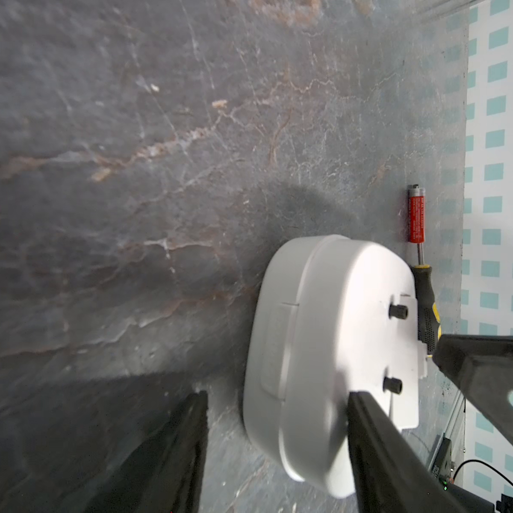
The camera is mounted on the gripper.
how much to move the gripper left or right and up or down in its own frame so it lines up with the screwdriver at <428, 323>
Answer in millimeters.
150 millimeters to the right and 95 millimeters down.
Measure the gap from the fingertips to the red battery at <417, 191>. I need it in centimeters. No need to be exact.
24 centimeters.
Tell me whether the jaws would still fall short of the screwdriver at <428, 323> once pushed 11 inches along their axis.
No.
